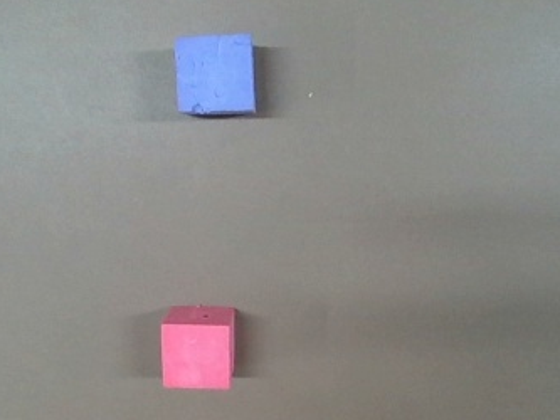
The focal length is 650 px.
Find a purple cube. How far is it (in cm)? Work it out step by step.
Pixel: (214, 74)
Edges: (174, 77), (253, 73)
Apparent size = sqrt((253 - 174)^2 + (77 - 73)^2) = 79 px
Real size: about 6.3 cm
Depth = focal length * real size / apparent size = 650 * 6.3 / 79 = 51.8 cm
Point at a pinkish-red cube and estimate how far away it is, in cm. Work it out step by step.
Pixel: (197, 348)
Edges: (198, 306), (198, 388)
Apparent size = 388 - 306 = 82 px
Real size: about 7.5 cm
Depth = focal length * real size / apparent size = 650 * 7.5 / 82 = 59.5 cm
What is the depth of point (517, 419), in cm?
63.2
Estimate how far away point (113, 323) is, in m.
0.62
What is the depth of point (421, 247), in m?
0.60
